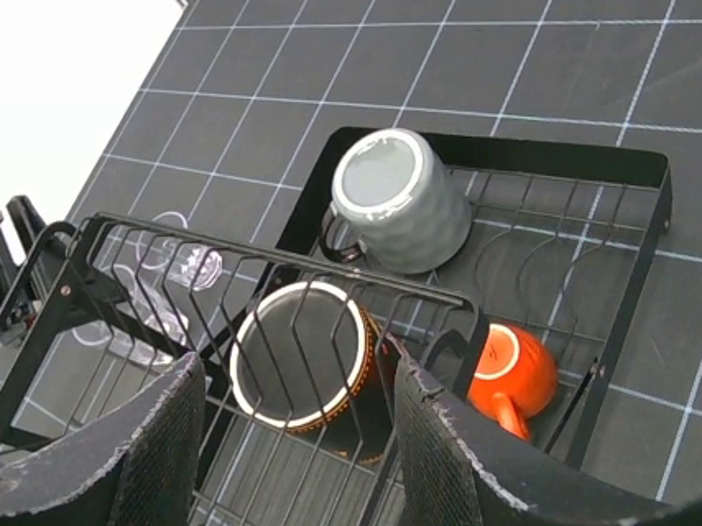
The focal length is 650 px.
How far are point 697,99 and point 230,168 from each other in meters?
0.46

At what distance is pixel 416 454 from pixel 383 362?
1.003 feet

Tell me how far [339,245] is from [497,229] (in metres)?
0.15

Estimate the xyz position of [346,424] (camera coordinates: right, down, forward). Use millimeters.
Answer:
(-4, 103, 407)

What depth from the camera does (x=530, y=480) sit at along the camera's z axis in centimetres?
8.1

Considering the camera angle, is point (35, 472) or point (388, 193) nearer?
point (35, 472)

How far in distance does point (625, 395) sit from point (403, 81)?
38.3 centimetres

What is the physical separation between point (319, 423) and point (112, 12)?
0.74 meters

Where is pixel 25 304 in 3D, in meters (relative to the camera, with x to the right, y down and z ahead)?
(-0.236, 0.030, 0.449)

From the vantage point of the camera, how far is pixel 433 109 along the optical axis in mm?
643

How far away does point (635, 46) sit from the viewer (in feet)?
1.89

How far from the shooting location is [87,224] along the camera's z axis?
0.38m

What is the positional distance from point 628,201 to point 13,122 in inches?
28.65

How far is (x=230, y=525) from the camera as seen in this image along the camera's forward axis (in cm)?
53.5

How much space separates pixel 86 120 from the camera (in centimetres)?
89.4

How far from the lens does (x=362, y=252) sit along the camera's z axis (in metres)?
0.57

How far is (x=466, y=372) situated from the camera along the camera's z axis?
9.63 inches

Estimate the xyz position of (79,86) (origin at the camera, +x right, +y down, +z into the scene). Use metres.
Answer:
(-0.375, -0.244, 0.875)

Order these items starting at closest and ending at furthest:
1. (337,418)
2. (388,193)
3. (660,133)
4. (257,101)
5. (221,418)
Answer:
(337,418) → (388,193) → (660,133) → (221,418) → (257,101)

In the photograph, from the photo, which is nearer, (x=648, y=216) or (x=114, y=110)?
(x=648, y=216)

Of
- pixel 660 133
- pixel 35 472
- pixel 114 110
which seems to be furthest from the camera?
pixel 114 110

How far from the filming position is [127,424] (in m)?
0.10
